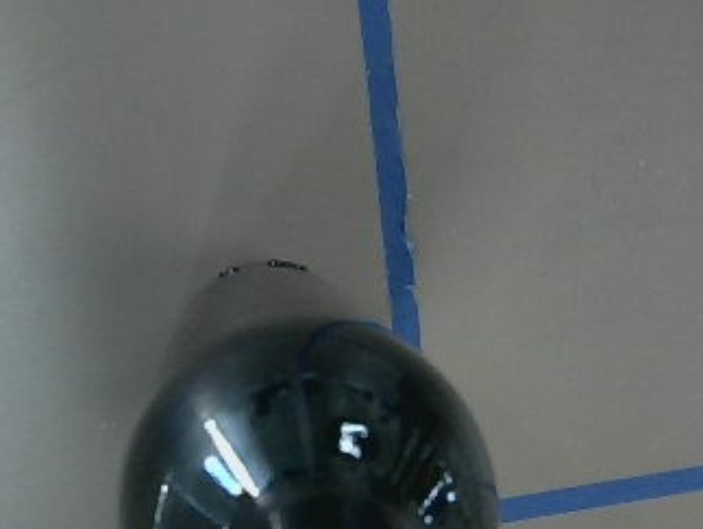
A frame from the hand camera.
Operator: Find the depth of the spot at (x=131, y=403).
A. 345 mm
B. 163 mm
Robot: A
Operator: Let me know the depth of the spot at (x=275, y=360).
A. 411 mm
B. 201 mm
C. 1718 mm
D. 840 mm
Robot: B
Operator: In the actual world, the spot at (x=288, y=364) is how far from the spot at (x=223, y=373)?
Robot: 14 mm
Operator: Range to the spot at (x=288, y=364)?
A. 200 mm
B. 324 mm
Robot: A
Operator: Tell me how far into the scene the spot at (x=429, y=142) sits, measured from the camera.
A. 1486 mm
B. 3101 mm
C. 713 mm
D. 342 mm
Robot: D
Operator: is the spot at (x=223, y=373) closer than 300 mm to the camera
A. No
B. Yes
Robot: B
Operator: Could you estimate how far the spot at (x=227, y=38) is from the camera?
A. 81 mm
B. 162 mm
C. 323 mm
D. 41 mm
Robot: C
